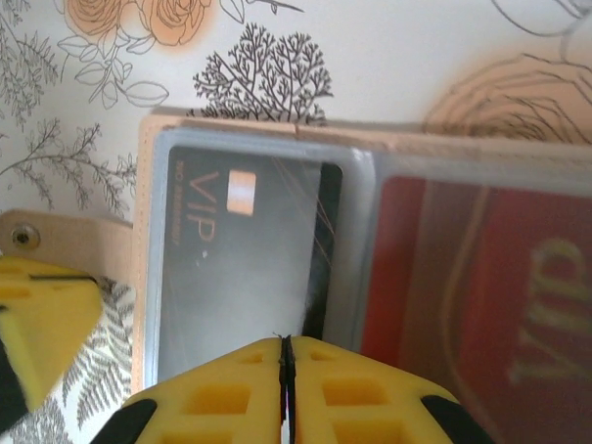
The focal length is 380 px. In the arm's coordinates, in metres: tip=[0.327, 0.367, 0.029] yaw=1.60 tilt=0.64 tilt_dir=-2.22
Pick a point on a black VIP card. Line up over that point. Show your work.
Black VIP card: at (239, 258)
Going straight down, the gripper lands at: (311, 335)
Gap right in the picture ≈ -0.018 m
Gap up in the picture ≈ 0.021 m
Picture right, in the arm's axes = (cos(yaw), sin(yaw)) = (cos(1.60), sin(1.60)) = (-0.029, 1.000)
Picture up, in the arm's axes = (-sin(yaw), cos(yaw)) = (-1.000, -0.029)
Move = gap right · picture right + gap up · picture up = -0.018 · (-0.029, 1.000) + 0.021 · (-1.000, -0.029) = (-0.020, -0.019) m
Goal = tip + move = (0.327, 0.367) + (-0.020, -0.019) = (0.307, 0.348) m
Distance to move = √((-0.020)² + (-0.019)²) = 0.028 m
Lined up before moving (within 0.02 m)? 0.028 ≥ 0.02, so no
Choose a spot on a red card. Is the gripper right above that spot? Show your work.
Red card: at (484, 267)
Going straight down, the gripper lands at: (311, 335)
Gap right in the picture ≈ 0.043 m
Gap up in the picture ≈ 0.023 m
Picture right, in the arm's axes = (cos(yaw), sin(yaw)) = (cos(1.60), sin(1.60)) = (-0.029, 1.000)
Picture up, in the arm's axes = (-sin(yaw), cos(yaw)) = (-1.000, -0.029)
Move = gap right · picture right + gap up · picture up = 0.043 · (-0.029, 1.000) + 0.023 · (-1.000, -0.029) = (-0.024, 0.042) m
Goal = tip + move = (0.327, 0.367) + (-0.024, 0.042) = (0.303, 0.409) m
Distance to move = √((-0.024)² + 0.042²) = 0.048 m
Lined up (within 0.02 m)? 0.048 ≥ 0.02, so no
